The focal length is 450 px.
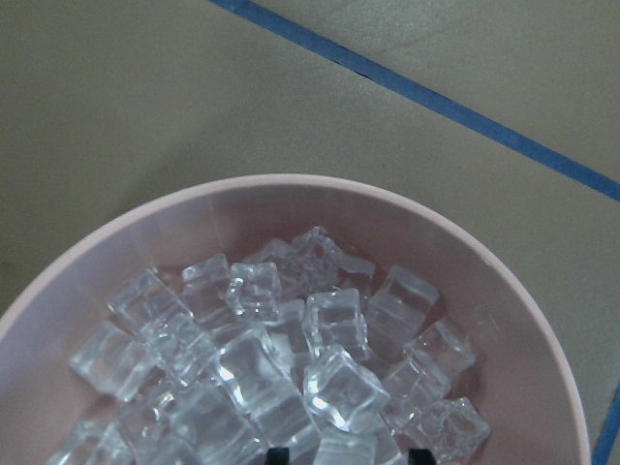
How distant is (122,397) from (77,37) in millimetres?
179

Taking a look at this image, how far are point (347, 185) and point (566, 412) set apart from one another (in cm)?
10.7

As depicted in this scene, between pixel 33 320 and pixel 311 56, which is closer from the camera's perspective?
pixel 33 320

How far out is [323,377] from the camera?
175 mm

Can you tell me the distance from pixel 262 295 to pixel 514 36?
0.211m

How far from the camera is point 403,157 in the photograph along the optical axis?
0.247m

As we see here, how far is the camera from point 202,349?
17.5cm

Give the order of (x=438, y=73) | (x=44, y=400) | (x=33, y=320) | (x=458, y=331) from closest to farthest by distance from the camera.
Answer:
(x=33, y=320) < (x=44, y=400) < (x=458, y=331) < (x=438, y=73)

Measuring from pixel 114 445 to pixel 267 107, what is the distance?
172 millimetres

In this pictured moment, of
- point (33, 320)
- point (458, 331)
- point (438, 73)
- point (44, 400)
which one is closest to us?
point (33, 320)

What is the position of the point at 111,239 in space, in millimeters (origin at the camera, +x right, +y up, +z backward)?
(-60, -3, -135)

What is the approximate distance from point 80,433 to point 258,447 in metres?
0.074

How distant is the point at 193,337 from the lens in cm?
17.6

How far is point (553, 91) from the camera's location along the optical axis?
0.856ft

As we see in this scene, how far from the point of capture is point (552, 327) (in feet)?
0.837

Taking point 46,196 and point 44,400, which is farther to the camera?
point 46,196

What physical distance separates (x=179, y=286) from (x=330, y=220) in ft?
0.224

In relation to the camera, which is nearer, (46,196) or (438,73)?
(46,196)

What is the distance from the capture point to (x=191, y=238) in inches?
6.67

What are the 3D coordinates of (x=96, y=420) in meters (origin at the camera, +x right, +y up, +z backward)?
(-0.089, -0.079, -0.185)

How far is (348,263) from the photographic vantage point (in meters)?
0.191

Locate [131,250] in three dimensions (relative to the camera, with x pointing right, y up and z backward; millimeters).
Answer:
(-61, -7, -151)

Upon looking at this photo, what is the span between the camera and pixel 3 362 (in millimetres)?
133
